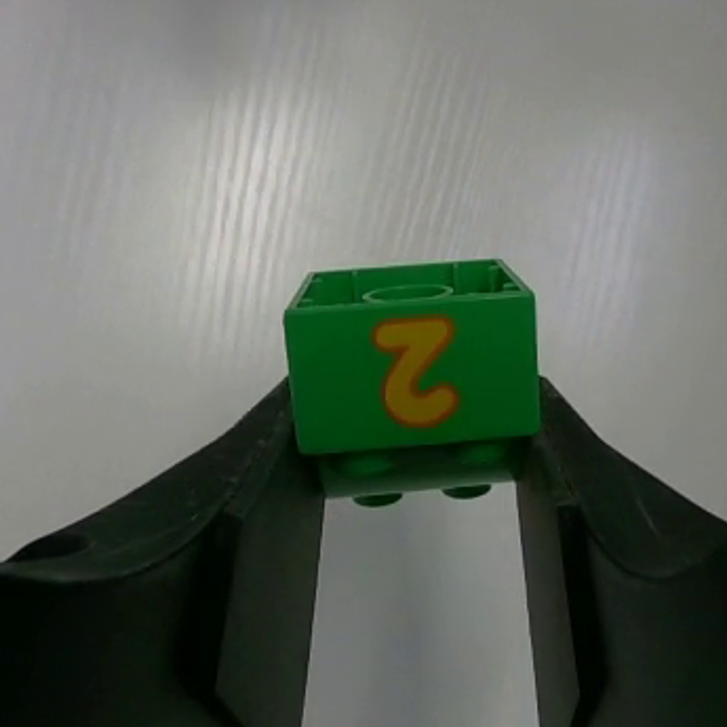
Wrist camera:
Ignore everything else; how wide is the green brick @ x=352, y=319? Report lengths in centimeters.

3.1cm.

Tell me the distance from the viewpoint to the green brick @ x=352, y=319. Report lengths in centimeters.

10.3cm.

